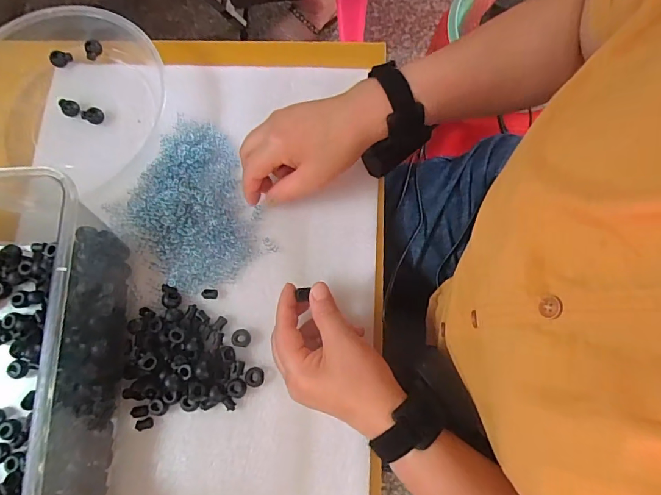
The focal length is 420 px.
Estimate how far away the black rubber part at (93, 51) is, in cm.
48.3
